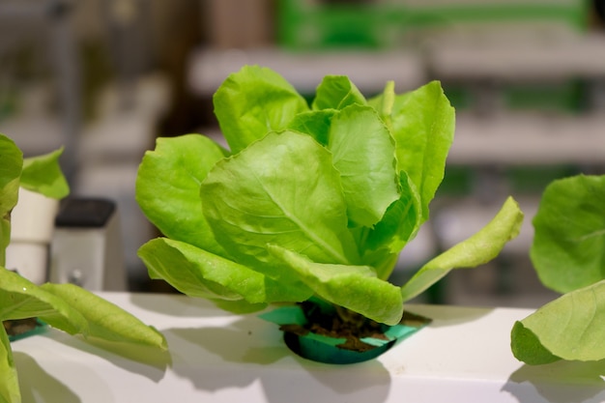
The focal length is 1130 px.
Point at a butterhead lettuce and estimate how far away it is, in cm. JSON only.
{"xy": [304, 196], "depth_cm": 50.9}
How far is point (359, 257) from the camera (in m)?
0.547
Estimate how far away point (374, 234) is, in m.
0.544
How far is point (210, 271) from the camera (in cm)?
50.5
